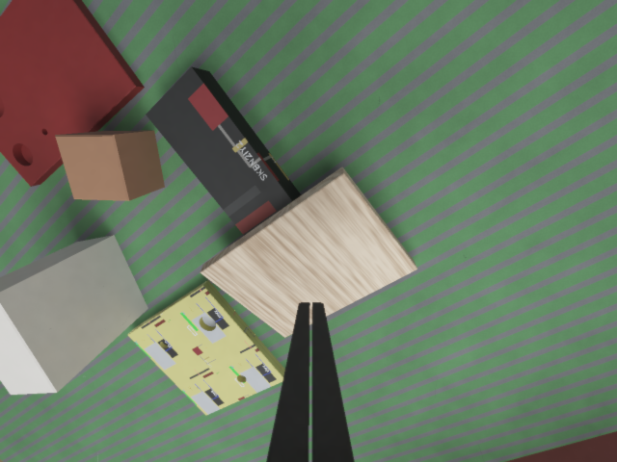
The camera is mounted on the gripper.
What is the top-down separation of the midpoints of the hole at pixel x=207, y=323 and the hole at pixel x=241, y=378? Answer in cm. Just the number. 6.1
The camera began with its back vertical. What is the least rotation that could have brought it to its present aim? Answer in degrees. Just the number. 67
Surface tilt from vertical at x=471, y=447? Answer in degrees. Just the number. 90
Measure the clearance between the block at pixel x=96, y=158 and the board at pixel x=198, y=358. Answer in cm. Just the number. 7.9
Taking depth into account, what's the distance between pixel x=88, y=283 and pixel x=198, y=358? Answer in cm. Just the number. 10.8
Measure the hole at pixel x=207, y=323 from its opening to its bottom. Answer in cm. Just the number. 0.6
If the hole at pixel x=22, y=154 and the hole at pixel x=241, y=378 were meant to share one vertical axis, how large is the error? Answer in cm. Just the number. 24.2
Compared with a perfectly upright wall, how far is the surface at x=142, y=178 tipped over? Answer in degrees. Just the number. 0
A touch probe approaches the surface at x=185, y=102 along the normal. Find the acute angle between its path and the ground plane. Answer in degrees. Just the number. 90
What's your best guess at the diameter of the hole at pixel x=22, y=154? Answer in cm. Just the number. 1.6
